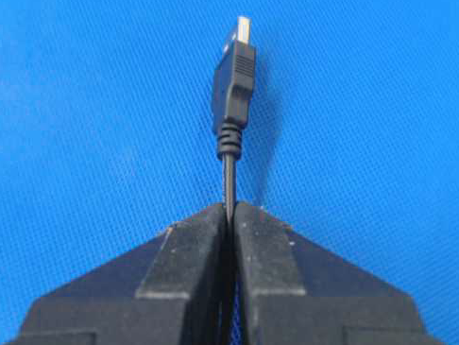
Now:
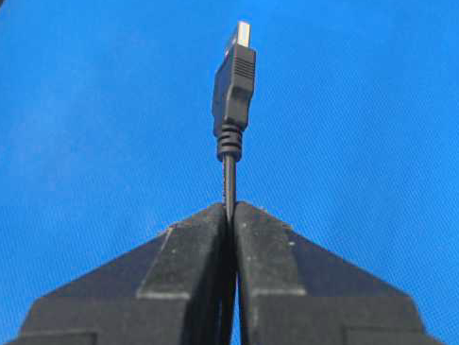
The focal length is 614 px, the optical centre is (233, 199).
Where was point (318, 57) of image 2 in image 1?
out of view
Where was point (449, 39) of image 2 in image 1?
out of view
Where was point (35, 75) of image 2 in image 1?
out of view
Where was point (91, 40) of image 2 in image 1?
out of view
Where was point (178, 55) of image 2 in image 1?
out of view
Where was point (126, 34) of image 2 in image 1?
out of view
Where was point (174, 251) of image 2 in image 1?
on the gripper
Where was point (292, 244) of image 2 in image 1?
on the gripper
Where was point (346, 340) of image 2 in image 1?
on the gripper
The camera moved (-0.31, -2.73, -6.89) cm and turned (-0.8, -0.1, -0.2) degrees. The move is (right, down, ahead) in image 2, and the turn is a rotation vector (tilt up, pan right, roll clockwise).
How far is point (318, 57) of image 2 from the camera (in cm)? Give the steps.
Same point in image 1: out of view, so can't triangulate
Depth by eye: about 27.6 cm
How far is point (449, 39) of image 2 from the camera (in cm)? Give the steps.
Same point in image 1: out of view, so can't triangulate
Depth by eye: about 28.2 cm
